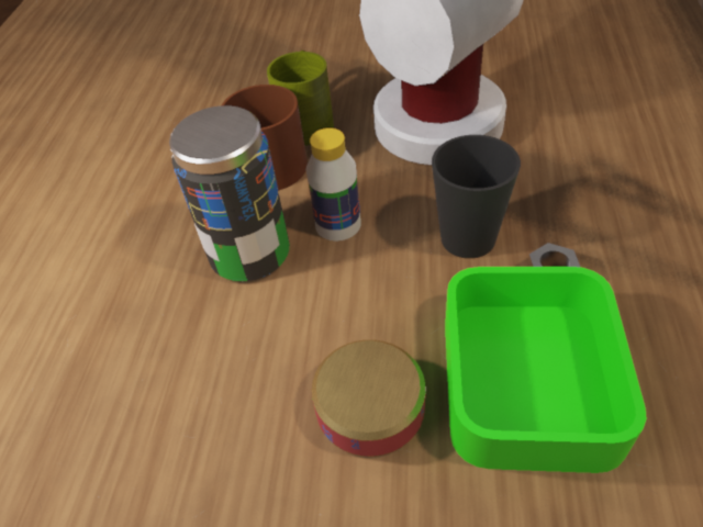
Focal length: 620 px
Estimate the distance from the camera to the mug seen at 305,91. about 0.660 m
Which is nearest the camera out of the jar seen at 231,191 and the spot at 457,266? the jar seen at 231,191
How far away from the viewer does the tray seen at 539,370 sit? about 0.496 m
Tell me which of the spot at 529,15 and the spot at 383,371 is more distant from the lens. the spot at 529,15
